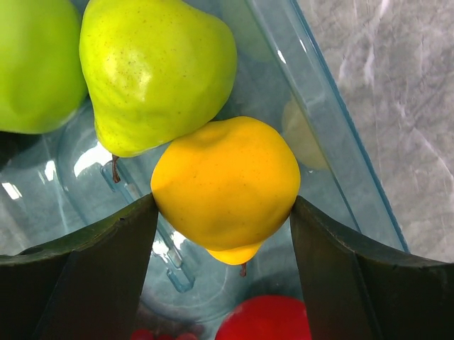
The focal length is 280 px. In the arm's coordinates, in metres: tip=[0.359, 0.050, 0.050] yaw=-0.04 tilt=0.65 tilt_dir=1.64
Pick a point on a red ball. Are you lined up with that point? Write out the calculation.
Red ball: at (265, 316)
Spot straight below the gripper: (222, 202)
Error right in the picture ≈ 0.025 m
Error up in the picture ≈ -0.072 m
Picture right, in the arm's axes = (cos(yaw), sin(yaw)) = (cos(-0.04), sin(-0.04)) = (0.999, -0.040)
Picture up, in the arm's axes = (-sin(yaw), cos(yaw)) = (0.040, 0.999)
Move = error right × picture right + error up × picture up = 0.025 × (0.999, -0.040) + (-0.072) × (0.040, 0.999) = (0.022, -0.073) m
New position = tip + move = (0.359, 0.050) + (0.022, -0.073) = (0.381, -0.023) m
Distance to move = √(0.022² + (-0.073)²) = 0.076 m
Lined up (within 0.02 m)? 0.076 ≥ 0.02, so no
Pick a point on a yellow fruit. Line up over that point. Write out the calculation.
Yellow fruit: at (225, 178)
Spot straight below the gripper: (222, 202)
Error right in the picture ≈ 0.004 m
Error up in the picture ≈ 0.020 m
Picture right, in the arm's axes = (cos(yaw), sin(yaw)) = (cos(-0.04), sin(-0.04)) = (0.999, -0.040)
Picture up, in the arm's axes = (-sin(yaw), cos(yaw)) = (0.040, 0.999)
Move = error right × picture right + error up × picture up = 0.004 × (0.999, -0.040) + 0.020 × (0.040, 0.999) = (0.005, 0.020) m
New position = tip + move = (0.359, 0.050) + (0.005, 0.020) = (0.364, 0.070) m
Distance to move = √(0.005² + 0.020²) = 0.021 m
Lined up before the move (within 0.02 m)? 0.021 ≥ 0.02, so no
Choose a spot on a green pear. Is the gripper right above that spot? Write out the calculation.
Green pear: at (158, 58)
Spot straight below the gripper: (222, 202)
Error right in the picture ≈ -0.020 m
Error up in the picture ≈ 0.068 m
Picture right, in the arm's axes = (cos(yaw), sin(yaw)) = (cos(-0.04), sin(-0.04)) = (0.999, -0.040)
Picture up, in the arm's axes = (-sin(yaw), cos(yaw)) = (0.040, 0.999)
Move = error right × picture right + error up × picture up = -0.020 × (0.999, -0.040) + 0.068 × (0.040, 0.999) = (-0.017, 0.069) m
New position = tip + move = (0.359, 0.050) + (-0.017, 0.069) = (0.342, 0.119) m
Distance to move = √((-0.017)² + 0.069²) = 0.071 m
Lined up (within 0.02 m)? 0.071 ≥ 0.02, so no
